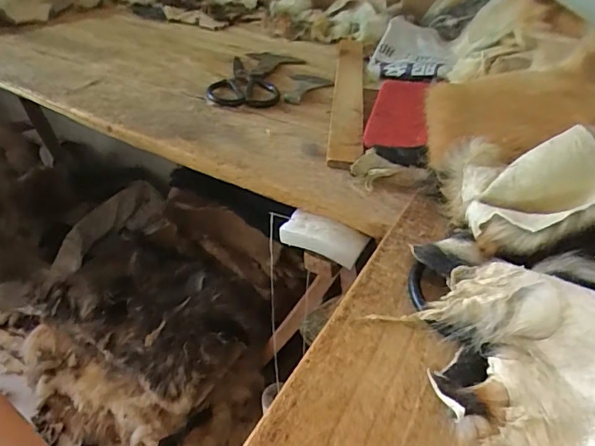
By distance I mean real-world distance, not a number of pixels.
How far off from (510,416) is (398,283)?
0.134 metres

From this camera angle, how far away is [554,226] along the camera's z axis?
357mm

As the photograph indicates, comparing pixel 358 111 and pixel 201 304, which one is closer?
pixel 358 111

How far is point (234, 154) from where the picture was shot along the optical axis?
0.604m

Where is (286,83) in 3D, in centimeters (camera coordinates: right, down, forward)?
(-2.0, -23.2, 81.0)

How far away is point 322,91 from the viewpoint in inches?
31.53

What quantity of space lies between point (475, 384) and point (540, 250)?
11.1cm

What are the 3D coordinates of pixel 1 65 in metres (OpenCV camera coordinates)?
(-0.500, -0.266, 0.797)

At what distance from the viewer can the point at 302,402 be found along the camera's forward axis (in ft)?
1.030

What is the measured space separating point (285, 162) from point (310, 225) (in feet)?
0.335

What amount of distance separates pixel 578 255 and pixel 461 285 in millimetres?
82

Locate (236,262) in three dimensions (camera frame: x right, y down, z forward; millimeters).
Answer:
(-181, 118, 1410)

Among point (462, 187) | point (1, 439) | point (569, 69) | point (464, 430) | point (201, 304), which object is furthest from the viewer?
point (201, 304)

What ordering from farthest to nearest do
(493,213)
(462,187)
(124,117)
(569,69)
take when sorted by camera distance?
(124,117)
(569,69)
(462,187)
(493,213)

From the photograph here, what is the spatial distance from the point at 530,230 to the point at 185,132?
454 millimetres

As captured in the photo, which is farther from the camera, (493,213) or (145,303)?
(145,303)

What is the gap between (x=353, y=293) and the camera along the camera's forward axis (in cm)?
39.1

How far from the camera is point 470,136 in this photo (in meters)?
0.462

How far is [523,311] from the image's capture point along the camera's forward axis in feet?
1.058

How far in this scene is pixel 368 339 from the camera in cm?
35.6

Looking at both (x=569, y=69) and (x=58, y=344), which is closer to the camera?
(x=569, y=69)

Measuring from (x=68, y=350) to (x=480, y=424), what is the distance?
1198 millimetres

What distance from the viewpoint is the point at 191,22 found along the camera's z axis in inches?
40.37
